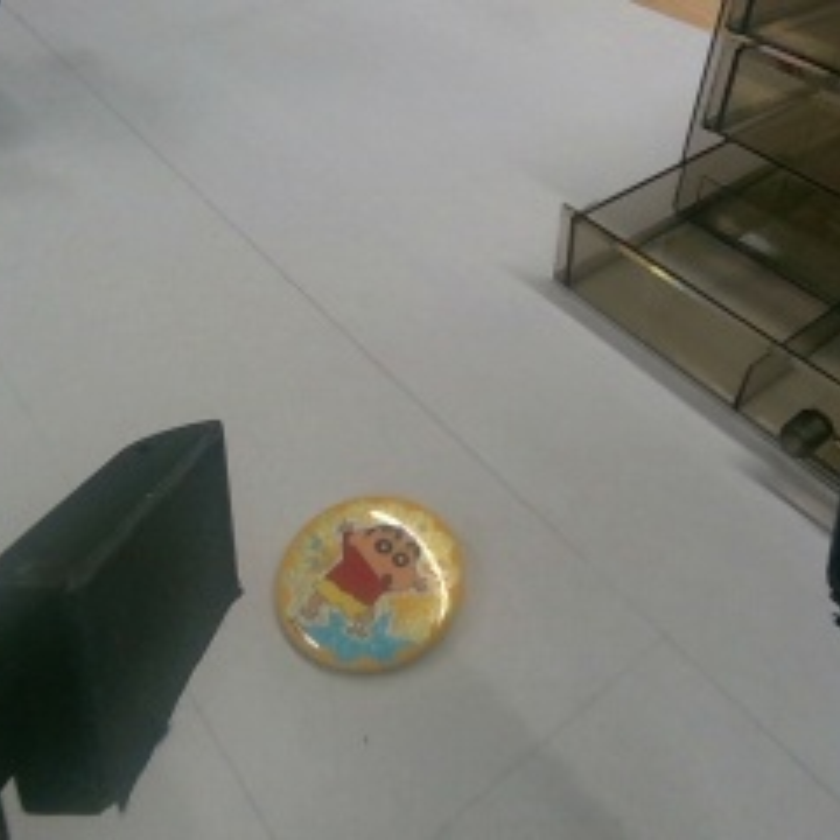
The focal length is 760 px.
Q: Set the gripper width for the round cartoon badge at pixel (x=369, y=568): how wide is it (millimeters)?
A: 42 millimeters
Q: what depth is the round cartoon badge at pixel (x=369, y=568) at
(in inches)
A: 6.9 inches
